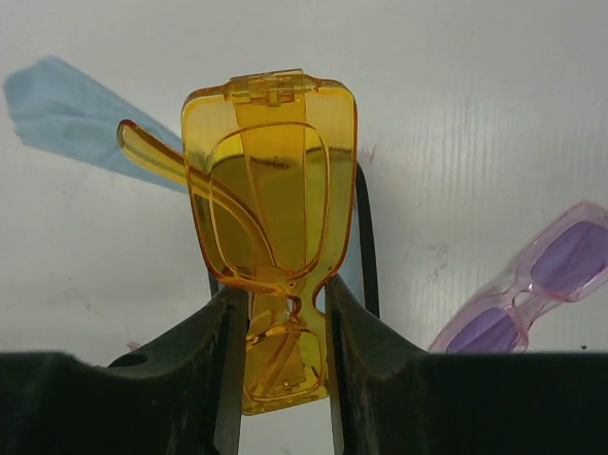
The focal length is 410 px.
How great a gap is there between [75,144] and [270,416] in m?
0.244

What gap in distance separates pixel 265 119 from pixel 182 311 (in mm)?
223

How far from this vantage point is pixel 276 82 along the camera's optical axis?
0.107 m

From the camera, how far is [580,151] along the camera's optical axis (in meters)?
0.248

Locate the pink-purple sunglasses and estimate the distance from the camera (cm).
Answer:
(539, 288), 25.9 cm

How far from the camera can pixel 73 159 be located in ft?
0.957

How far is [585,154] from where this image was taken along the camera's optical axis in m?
0.248

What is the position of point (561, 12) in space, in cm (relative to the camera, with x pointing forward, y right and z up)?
(23.8, 15.3, 12.8)

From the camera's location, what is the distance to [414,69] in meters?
0.254

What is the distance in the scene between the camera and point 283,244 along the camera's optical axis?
12.9 centimetres

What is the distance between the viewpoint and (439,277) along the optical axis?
0.891 ft

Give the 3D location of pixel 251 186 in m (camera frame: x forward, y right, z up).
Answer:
(0.120, -0.015, 0.012)

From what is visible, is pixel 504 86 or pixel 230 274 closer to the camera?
pixel 230 274

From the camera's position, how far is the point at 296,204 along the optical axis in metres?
0.125

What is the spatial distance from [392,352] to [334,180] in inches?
2.40

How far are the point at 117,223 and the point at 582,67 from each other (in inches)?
12.75

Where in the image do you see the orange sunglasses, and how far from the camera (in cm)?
(270, 175), 11.9 cm

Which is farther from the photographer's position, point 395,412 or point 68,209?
point 68,209

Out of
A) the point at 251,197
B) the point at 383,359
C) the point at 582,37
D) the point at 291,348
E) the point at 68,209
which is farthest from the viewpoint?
the point at 68,209
